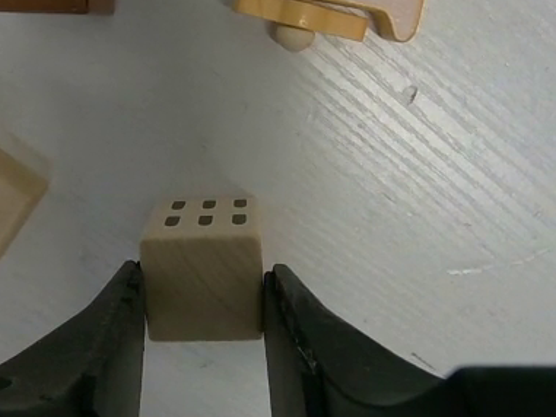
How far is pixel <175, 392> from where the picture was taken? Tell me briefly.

Looking through the camera, pixel <175, 392> is about 18.3 centimetres away.

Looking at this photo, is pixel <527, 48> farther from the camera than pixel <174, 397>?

Nope.

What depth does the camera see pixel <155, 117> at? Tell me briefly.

Measured from the camera, pixel <155, 117> is 15.5 centimetres away.

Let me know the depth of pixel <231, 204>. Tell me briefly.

The picture puts pixel <231, 204> at a depth of 15.7 centimetres.

